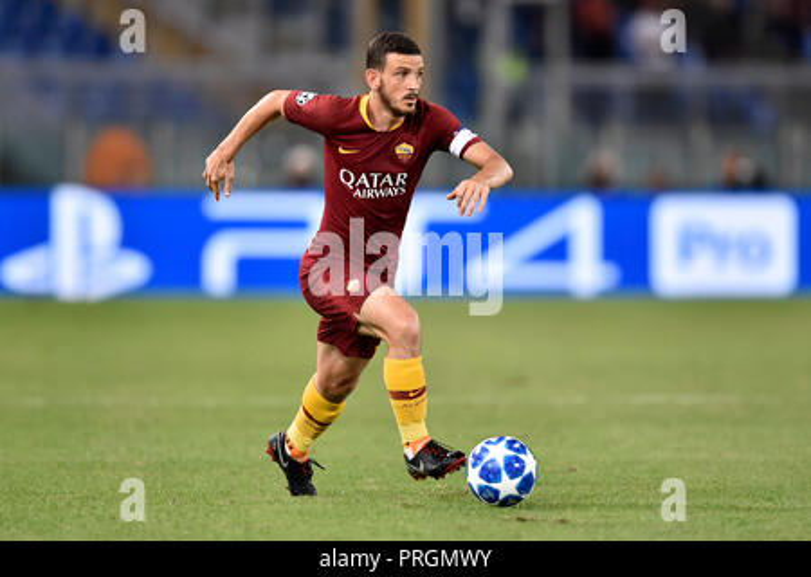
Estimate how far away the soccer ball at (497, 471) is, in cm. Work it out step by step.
Opposite edges: (465, 471), (538, 471)
Physical size ≈ 30.4 cm
Apparent size = 538 - 465 = 73 px
Focal length ≈ 3070 px
Distance from the camera = focal length × physical size / apparent size = 3070 × 30.4 / 73 = 1278.5 cm
